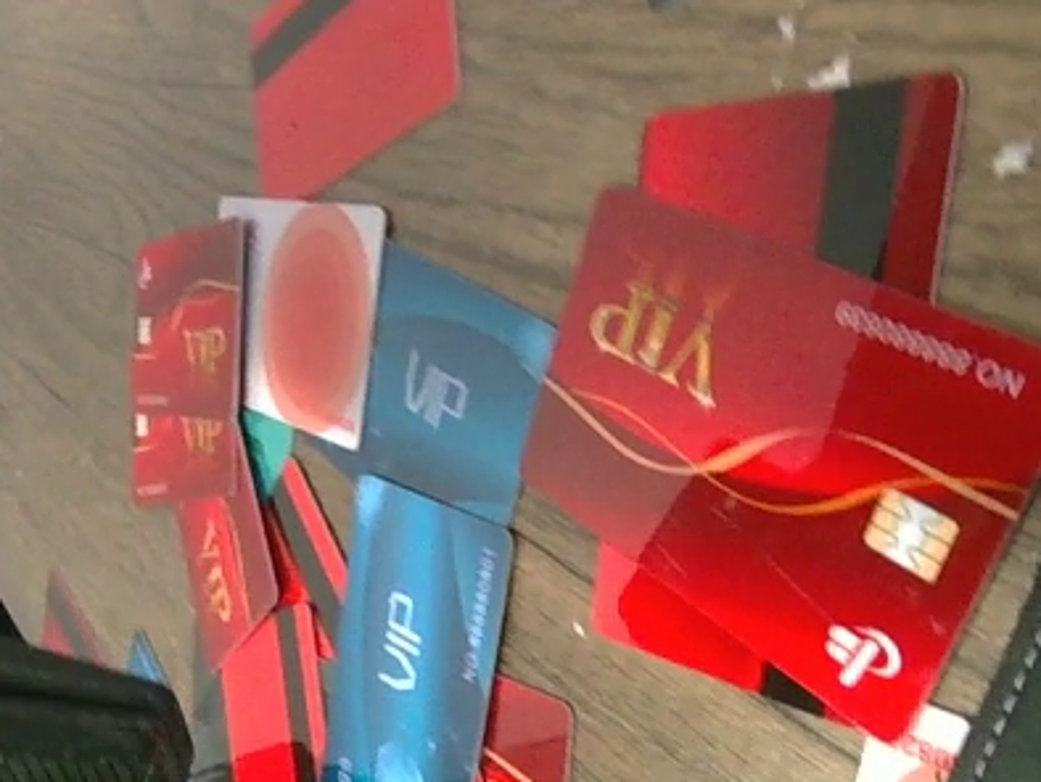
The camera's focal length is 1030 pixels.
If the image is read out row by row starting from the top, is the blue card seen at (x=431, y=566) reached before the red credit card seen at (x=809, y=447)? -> no
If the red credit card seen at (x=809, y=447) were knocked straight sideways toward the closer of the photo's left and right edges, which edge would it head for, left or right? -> right
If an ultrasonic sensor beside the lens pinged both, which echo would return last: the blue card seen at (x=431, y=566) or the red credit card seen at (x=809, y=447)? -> the blue card
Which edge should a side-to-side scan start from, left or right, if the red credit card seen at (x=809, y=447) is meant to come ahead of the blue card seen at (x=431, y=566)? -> right
